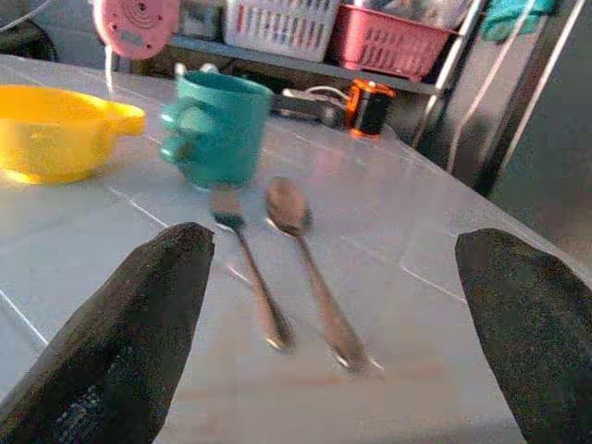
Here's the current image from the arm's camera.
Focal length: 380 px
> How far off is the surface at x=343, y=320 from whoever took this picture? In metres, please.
Its depth is about 0.227 m.
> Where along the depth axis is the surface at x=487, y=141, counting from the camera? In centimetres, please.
Close to 82.1 cm.
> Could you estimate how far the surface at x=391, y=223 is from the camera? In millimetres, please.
369 mm from the camera.
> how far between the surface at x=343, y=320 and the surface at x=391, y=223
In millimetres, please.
Around 166 mm, point to point.
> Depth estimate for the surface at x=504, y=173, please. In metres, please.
Approximately 0.796 m.
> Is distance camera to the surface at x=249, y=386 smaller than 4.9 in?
No.
